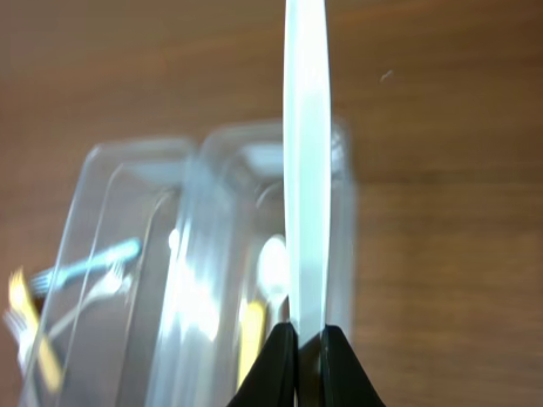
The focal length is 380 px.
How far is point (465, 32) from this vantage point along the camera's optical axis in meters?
0.386

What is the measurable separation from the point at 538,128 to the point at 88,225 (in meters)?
0.474

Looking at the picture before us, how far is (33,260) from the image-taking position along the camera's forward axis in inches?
20.09

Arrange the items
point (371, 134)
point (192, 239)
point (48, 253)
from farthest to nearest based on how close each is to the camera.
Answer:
1. point (48, 253)
2. point (192, 239)
3. point (371, 134)

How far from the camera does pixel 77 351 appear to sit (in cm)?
44.2

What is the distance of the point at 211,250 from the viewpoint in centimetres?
41.7

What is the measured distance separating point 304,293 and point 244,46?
0.466 meters

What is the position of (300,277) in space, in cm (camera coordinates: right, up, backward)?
(0.7, -1.7, -8.5)

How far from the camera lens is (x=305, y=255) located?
0.276ft

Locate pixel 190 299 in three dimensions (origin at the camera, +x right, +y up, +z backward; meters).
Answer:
(-0.084, -0.101, -0.408)

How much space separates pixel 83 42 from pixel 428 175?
0.513 m

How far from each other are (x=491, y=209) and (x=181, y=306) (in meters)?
0.321

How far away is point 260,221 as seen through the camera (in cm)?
40.5

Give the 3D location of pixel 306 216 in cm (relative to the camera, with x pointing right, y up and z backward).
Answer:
(0.8, -0.3, -8.2)

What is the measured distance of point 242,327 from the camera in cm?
37.7

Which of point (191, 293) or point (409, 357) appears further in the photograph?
point (191, 293)

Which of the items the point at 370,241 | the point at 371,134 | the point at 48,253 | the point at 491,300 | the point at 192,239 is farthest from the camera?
the point at 48,253

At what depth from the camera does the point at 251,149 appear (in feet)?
1.214

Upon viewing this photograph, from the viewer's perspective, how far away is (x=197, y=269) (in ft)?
1.364

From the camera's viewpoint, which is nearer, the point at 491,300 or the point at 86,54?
the point at 491,300

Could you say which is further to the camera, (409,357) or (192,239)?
(192,239)

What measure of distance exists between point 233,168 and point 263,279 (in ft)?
0.403

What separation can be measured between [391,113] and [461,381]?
259 millimetres
